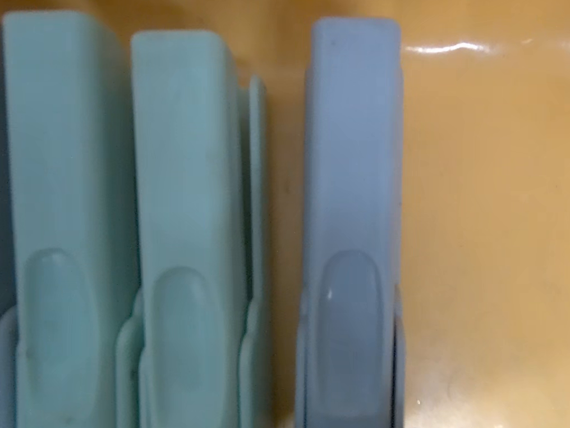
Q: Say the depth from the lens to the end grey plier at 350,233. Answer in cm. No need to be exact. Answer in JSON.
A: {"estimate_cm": 8}
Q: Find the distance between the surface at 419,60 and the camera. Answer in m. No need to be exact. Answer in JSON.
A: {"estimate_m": 0.11}
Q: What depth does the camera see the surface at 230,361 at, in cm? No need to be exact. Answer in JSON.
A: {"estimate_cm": 9}
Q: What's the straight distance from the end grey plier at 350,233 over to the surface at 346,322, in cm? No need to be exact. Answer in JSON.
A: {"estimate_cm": 2}
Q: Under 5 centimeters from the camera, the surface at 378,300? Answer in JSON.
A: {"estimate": false}
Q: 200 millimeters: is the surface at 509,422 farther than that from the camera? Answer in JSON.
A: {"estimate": false}
